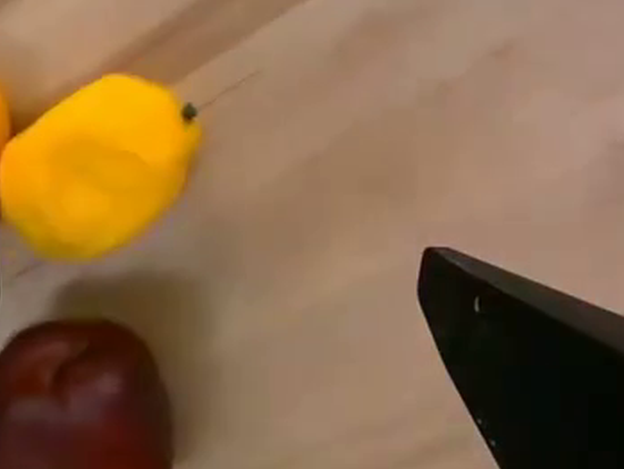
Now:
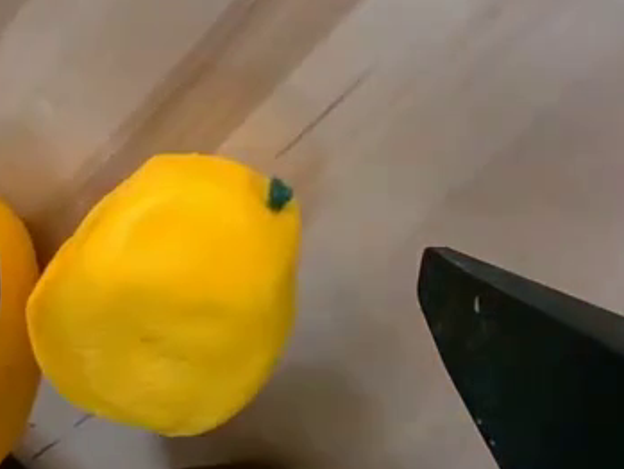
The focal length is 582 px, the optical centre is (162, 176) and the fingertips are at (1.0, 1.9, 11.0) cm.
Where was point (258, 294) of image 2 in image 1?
[163, 157]
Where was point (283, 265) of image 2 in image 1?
[182, 152]
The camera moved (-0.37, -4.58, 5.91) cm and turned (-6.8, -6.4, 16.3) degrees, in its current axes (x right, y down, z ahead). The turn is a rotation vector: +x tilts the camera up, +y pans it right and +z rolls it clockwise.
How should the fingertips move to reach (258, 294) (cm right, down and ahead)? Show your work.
Same point in image 1: (163, 157)
Lens distortion: small
Without the rotation = (163, 157) rotated by (6.8, 6.4, -16.3) degrees = (212, 79)
Disparity in y = 79 - 294 = -215 px
Pixels from centre = 79 - 176 = -97 px
Depth = (focal length · move down - pixels from centre · move ahead) / disparity = (582 · (-4.58) - (-97) · 5.91) / (-215) = (-2665.56 - (-573.27)) / (-215) = -2092.29 / (-215) = 9.7 cm
Right of the camera = (x - centre x) · depth / focal length = (258 - 162) · 9.7 / 582 = 1.6 cm
Down from the camera = (y - centre y) · depth / focal length = (294 - 176) · 9.7 / 582 = 2.0 cm
Offset = (right, down, depth) - fingertips = (1.6, 2.0, 9.7) - (1.0, 1.9, 11.0) = (0.6, 0.1, -1.3) cm
Between the fingers? yes
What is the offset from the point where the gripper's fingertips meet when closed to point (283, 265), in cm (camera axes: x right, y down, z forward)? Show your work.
Same point in image 1: (182, 152)
Lens distortion: small
Without the rotation = (182, 152) rotated by (6.8, 6.4, -16.3) degrees = (230, 68)
Disparity in y = 68 - 265 = -197 px
Pixels from centre = 68 - 176 = -108 px
Depth = (focal length · move down - pixels from centre · move ahead) / disparity = (582 · (-4.58) - (-108) · 5.91) / (-197) = (-2665.56 - (-638.28)) / (-197) = -2027.28 / (-197) = 10.3 cm
Right of the camera = (x - centre x) · depth / focal length = (283 - 162) · 10.3 / 582 = 2.1 cm
Down from the camera = (y - centre y) · depth / focal length = (265 - 176) · 10.3 / 582 = 1.6 cm
Offset = (right, down, depth) - fingertips = (2.1, 1.6, 10.3) - (1.0, 1.9, 11.0) = (1.1, -0.3, -0.7) cm
Between the fingers? yes
